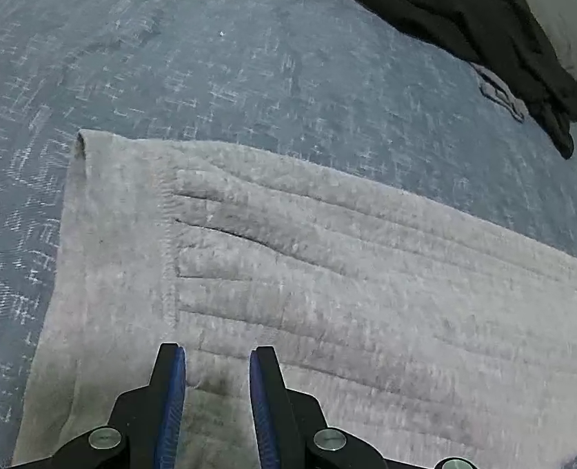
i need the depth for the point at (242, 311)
17.8cm
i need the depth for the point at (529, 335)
25.5cm
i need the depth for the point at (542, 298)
28.8cm
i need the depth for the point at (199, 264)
18.1cm
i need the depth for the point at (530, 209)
39.9cm
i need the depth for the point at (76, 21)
25.8cm
